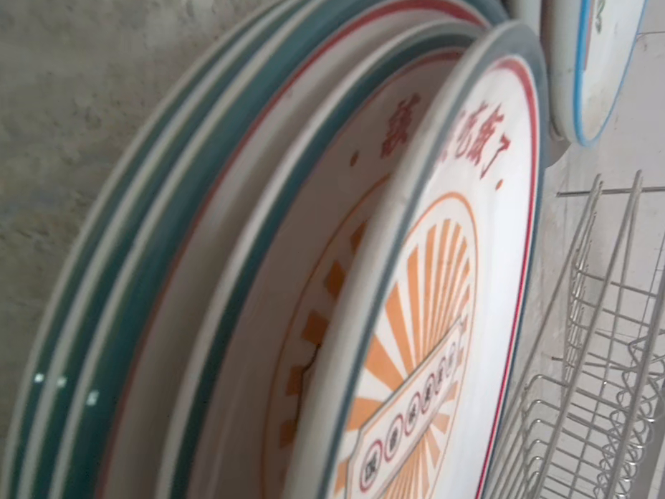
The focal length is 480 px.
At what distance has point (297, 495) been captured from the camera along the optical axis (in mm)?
60

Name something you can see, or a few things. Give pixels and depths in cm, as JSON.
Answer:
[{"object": "top sunburst plate", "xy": [432, 356], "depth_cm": 14.8}]

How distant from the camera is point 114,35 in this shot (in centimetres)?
8.4

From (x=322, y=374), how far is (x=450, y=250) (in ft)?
0.28

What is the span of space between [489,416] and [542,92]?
0.12 metres

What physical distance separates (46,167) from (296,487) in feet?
0.20

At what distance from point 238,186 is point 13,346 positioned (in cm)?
5.0

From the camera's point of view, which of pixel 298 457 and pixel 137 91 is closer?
pixel 298 457

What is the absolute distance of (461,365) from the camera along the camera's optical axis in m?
0.18

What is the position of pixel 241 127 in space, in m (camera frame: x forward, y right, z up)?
(0.064, -0.012, 0.015)

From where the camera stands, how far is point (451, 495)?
18.8 centimetres

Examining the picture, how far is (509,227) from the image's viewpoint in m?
0.17

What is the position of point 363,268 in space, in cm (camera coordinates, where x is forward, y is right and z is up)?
(6.7, 0.4, -0.3)

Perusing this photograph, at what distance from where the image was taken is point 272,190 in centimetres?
6.5

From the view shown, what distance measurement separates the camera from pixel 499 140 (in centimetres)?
13.9

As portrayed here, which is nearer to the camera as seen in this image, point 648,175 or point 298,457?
point 298,457

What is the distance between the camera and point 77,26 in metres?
0.08

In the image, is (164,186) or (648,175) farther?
(648,175)
